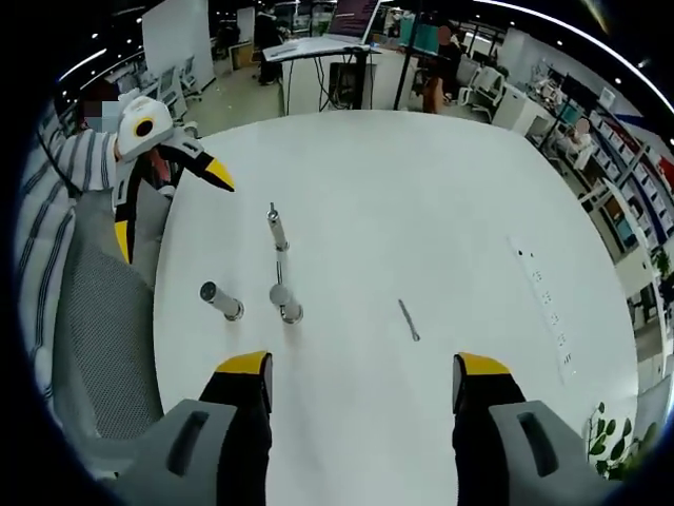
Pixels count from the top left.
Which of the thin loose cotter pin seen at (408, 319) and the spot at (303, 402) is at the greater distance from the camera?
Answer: the thin loose cotter pin seen at (408, 319)
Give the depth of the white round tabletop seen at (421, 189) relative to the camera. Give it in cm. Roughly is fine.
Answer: about 35 cm
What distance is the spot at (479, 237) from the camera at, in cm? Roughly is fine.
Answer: about 32 cm
